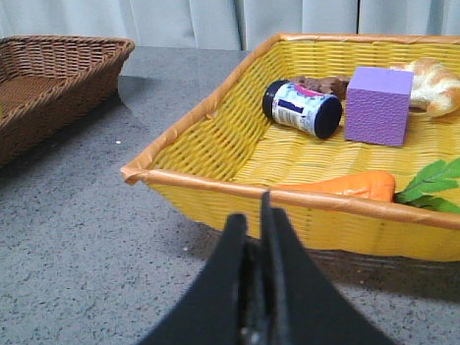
1. Rotate this image 180 degrees: would the carrot then appear lower than the croissant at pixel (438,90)?
A. yes B. no
B
2. Measuring distance in pixels from the image's bottom edge, which of the purple block at pixel (379,92) or the carrot is farther?
A. the carrot B. the purple block
B
3. Suppose scene points in front of the lens get negative z values. Which object's z is the minimum of the two, the carrot or the croissant?
A. the carrot B. the croissant
B
